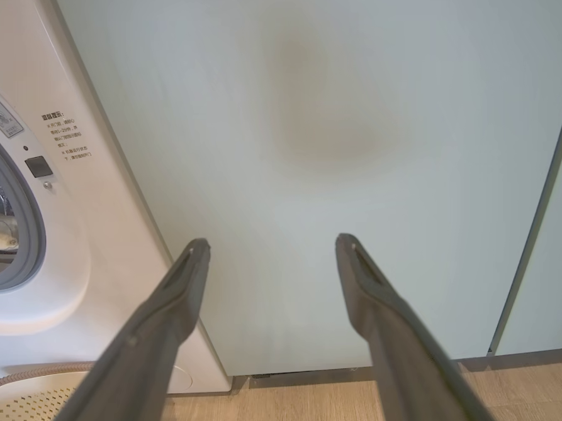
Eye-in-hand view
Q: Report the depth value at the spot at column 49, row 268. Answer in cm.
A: Depth: 40.3 centimetres.
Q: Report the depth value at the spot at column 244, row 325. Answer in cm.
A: Depth: 43.2 centimetres.
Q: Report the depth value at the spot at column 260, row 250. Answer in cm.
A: Depth: 35.5 centimetres.
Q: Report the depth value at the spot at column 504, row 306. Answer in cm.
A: Depth: 41.1 centimetres.
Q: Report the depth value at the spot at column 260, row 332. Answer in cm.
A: Depth: 44.0 centimetres.
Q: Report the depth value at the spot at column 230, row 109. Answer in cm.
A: Depth: 26.3 centimetres.
